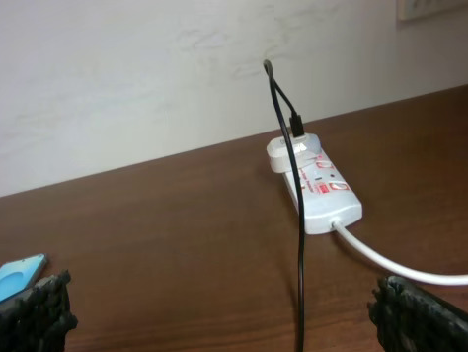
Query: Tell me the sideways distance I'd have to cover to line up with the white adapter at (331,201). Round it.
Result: Right by 11 cm.
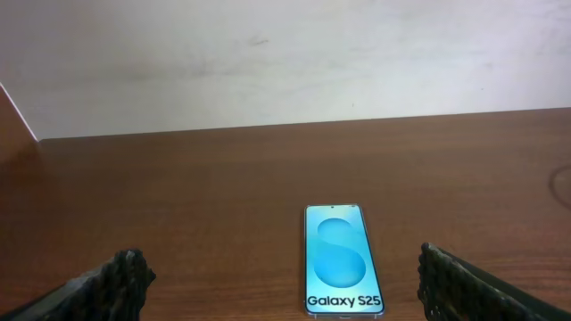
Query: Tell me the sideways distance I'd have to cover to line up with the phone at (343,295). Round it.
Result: Right by 5 cm.
